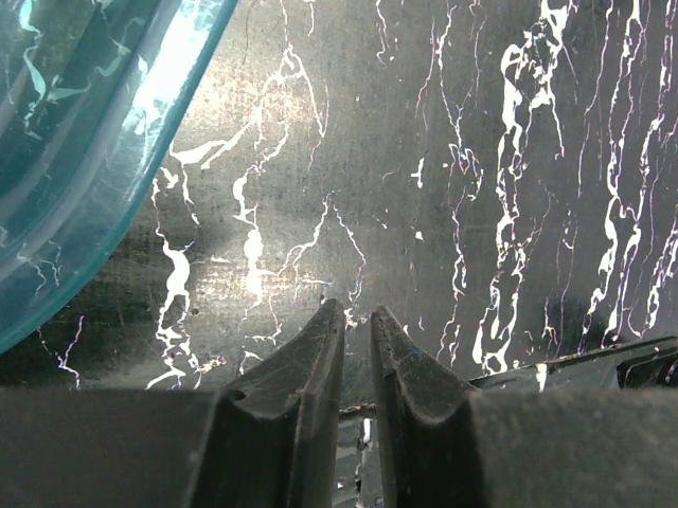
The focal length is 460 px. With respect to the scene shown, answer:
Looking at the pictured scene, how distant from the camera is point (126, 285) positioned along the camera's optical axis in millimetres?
184

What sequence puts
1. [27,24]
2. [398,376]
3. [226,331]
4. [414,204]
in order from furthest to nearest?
[414,204] → [226,331] → [27,24] → [398,376]

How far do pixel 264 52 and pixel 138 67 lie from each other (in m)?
0.107

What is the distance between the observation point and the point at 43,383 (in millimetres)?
174

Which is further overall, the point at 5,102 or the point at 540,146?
the point at 540,146

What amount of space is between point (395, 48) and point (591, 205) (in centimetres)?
21.5

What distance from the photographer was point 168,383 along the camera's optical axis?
0.199m

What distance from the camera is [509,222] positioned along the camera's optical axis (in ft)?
0.976

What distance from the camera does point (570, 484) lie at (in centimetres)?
2.9

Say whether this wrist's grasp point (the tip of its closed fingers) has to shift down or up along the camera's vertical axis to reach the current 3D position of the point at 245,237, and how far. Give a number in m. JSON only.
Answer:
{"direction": "up", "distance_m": 0.026}

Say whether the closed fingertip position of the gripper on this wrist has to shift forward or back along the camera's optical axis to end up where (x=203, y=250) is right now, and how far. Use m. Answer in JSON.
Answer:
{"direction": "forward", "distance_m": 0.048}

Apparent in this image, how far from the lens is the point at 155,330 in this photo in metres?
0.192

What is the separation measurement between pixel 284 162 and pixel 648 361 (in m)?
0.436

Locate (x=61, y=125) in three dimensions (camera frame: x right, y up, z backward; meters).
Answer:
(-0.096, 0.045, -0.164)

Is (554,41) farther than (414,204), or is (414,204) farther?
(554,41)

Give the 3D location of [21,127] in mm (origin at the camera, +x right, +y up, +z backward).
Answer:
(-106, 42, -158)

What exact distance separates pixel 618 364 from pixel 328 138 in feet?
1.219

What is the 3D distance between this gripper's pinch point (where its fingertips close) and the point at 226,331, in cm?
8.3

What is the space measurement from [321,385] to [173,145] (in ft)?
0.439

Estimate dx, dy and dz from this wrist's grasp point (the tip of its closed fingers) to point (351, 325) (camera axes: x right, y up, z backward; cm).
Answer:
(0.1, -1.9, -9.6)

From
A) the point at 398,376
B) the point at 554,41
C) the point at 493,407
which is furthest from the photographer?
the point at 554,41

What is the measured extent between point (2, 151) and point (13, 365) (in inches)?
2.97

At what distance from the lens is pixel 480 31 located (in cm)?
25.7

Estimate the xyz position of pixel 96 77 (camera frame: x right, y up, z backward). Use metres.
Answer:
(-0.086, 0.063, -0.167)

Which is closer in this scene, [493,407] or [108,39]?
[493,407]

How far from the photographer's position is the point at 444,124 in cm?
25.4

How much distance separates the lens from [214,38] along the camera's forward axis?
0.347 ft
